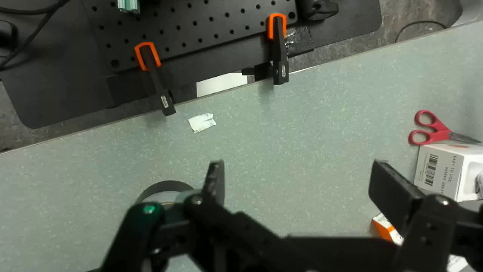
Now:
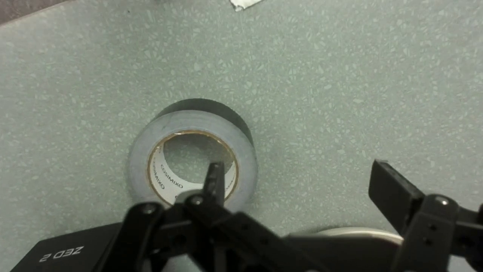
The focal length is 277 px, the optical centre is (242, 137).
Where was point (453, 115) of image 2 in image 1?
[315, 185]
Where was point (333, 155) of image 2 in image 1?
[252, 211]
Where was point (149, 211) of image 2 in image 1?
on the gripper
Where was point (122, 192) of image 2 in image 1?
hidden
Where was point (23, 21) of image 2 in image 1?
[65, 138]
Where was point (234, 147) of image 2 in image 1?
hidden
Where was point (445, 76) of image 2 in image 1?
[308, 165]
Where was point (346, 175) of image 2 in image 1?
[261, 223]
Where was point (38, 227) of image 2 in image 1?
out of view
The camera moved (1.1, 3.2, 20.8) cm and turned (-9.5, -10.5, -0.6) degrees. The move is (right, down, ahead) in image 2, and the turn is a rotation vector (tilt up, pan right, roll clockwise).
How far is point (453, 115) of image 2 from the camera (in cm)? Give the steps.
Same point in image 1: (315, 185)
Lens distortion: small
Without the rotation = (315, 185) rotated by (9.5, 10.5, 0.6) degrees = (371, 141)
Parallax in x = 371 - 453 = -82 px
Pixels from centre = 371 - 242 = 129 px
Depth = (focal length * move right - pixels from centre * move ahead) / parallax = (277 * 1.1 - 129 * 20.8) / (-82) = (304.7 - 2683.2) / (-82) = -2378.5 / (-82) = 29.0 cm
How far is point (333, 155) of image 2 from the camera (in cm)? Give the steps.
Same point in image 1: (252, 211)
Lens distortion: small
Without the rotation = (252, 211) rotated by (9.5, 10.5, 0.6) degrees = (302, 165)
Parallax in x = 302 - 333 = -31 px
Pixels from centre = 302 - 242 = 60 px
Depth = (focal length * move right - pixels from centre * move ahead) / parallax = (277 * 1.1 - 60 * 20.8) / (-31) = (304.7 - 1248) / (-31) = -943.3 / (-31) = 30.4 cm
